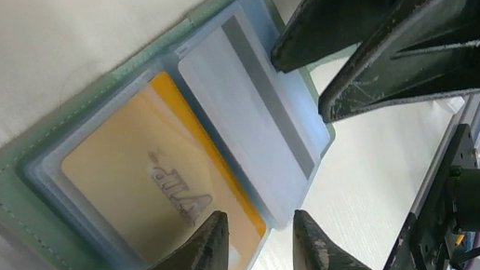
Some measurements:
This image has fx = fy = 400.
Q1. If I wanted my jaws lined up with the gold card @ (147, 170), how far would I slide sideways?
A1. 3.8 cm to the left to line up with the gold card @ (147, 170).

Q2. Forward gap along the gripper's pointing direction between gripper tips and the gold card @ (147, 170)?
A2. Close to 0.6 cm.

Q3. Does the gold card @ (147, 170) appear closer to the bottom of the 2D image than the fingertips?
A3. No.

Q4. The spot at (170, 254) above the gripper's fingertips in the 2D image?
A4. No.

